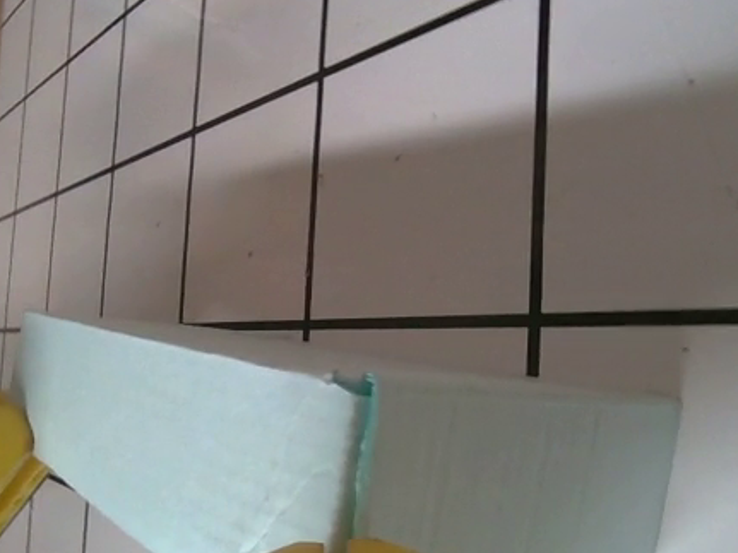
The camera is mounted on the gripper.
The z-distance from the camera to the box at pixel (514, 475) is 113 mm.
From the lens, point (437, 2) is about 235 mm away.
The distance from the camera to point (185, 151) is 351 mm.
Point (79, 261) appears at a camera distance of 441 mm.
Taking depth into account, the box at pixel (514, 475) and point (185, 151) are 284 mm apart.
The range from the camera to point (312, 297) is 262 mm.
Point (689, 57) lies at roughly 172 mm from the camera.
